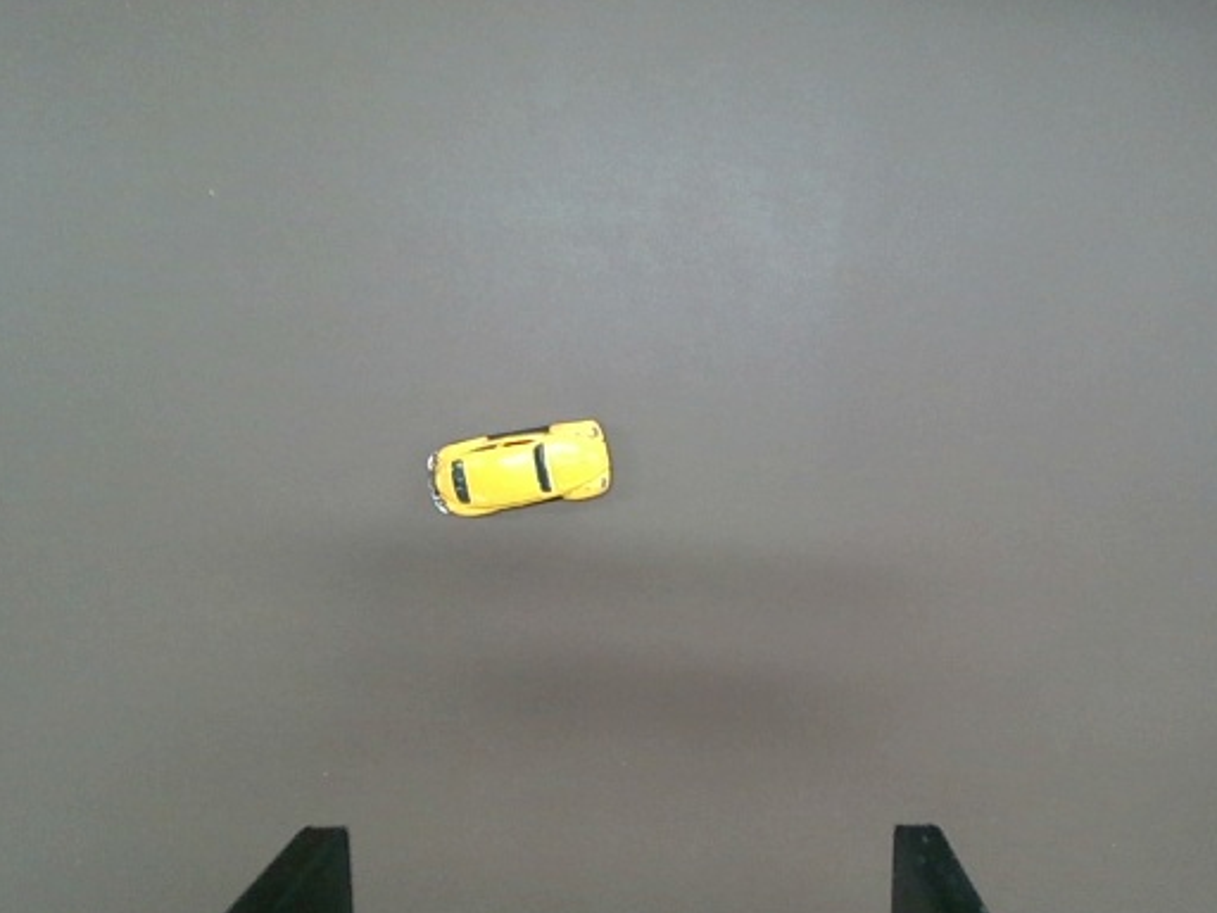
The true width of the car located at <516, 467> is 4.2 cm.
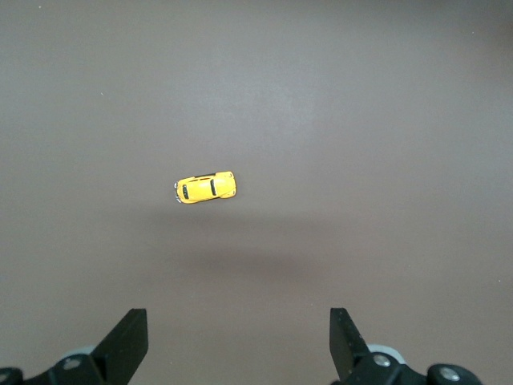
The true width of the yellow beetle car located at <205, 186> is 4.2 cm.
